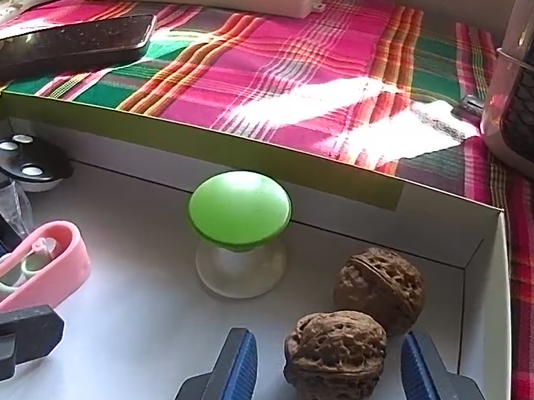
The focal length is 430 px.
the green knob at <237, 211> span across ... 3.3 cm
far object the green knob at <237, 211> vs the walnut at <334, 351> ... The green knob
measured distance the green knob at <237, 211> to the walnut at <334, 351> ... 5.3 cm
